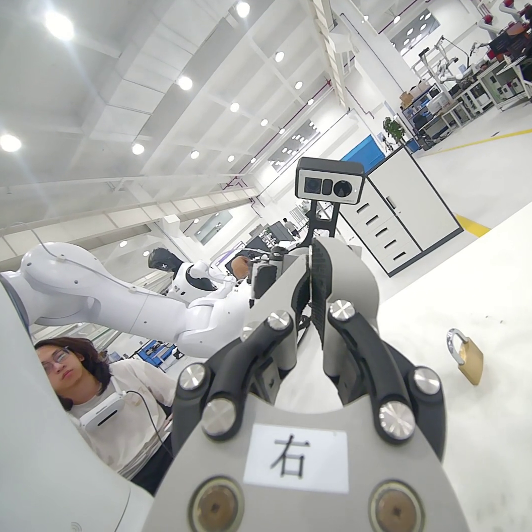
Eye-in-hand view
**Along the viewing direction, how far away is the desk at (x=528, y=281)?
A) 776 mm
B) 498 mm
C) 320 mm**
C

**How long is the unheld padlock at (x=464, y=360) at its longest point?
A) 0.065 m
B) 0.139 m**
A

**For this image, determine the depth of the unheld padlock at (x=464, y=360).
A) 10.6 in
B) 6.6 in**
A

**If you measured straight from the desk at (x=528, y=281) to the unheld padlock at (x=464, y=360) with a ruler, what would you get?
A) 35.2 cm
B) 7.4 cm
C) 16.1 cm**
C

